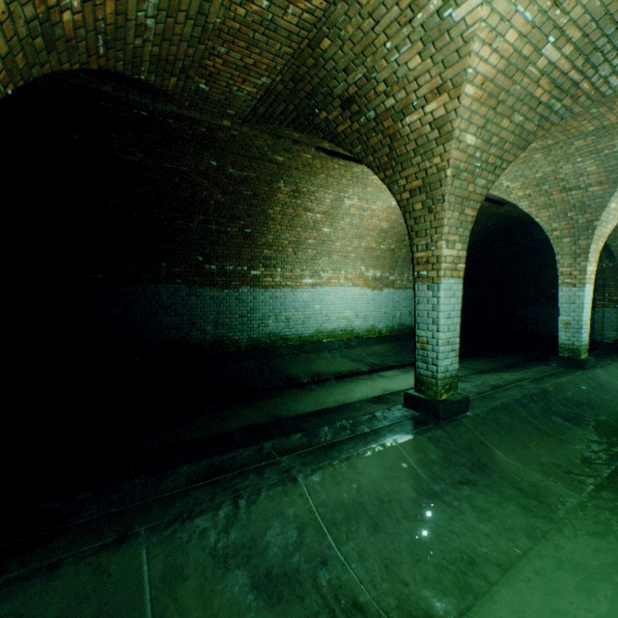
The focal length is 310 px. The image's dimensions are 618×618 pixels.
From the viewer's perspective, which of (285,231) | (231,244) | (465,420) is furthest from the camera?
(285,231)

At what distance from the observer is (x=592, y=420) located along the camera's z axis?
15.8 ft

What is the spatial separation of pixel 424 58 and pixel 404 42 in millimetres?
253

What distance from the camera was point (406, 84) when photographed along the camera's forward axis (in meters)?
3.37

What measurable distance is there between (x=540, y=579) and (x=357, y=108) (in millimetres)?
4968

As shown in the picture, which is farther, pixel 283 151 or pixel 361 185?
pixel 361 185

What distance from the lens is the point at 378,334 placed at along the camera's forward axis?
1042 centimetres

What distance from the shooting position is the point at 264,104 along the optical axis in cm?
439

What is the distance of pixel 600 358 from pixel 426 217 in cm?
745

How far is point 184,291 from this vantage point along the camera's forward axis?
7082 millimetres

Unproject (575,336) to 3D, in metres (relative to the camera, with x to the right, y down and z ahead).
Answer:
(5.95, 0.61, 6.88)

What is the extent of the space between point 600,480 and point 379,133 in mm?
4768

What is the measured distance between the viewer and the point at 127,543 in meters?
2.08

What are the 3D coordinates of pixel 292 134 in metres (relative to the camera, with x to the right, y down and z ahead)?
(-0.28, -2.92, 5.18)

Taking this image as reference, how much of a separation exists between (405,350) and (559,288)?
4.50 meters

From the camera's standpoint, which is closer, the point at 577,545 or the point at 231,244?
the point at 577,545

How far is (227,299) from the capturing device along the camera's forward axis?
762cm

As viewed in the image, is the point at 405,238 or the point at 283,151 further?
the point at 405,238

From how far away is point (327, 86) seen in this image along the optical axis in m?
3.81

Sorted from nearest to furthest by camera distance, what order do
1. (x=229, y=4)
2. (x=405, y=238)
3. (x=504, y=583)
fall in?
(x=504, y=583) < (x=229, y=4) < (x=405, y=238)

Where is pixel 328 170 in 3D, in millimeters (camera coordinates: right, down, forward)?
(416, -2915, 6500)

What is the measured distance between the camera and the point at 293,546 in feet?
7.58

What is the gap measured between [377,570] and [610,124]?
7.04 metres
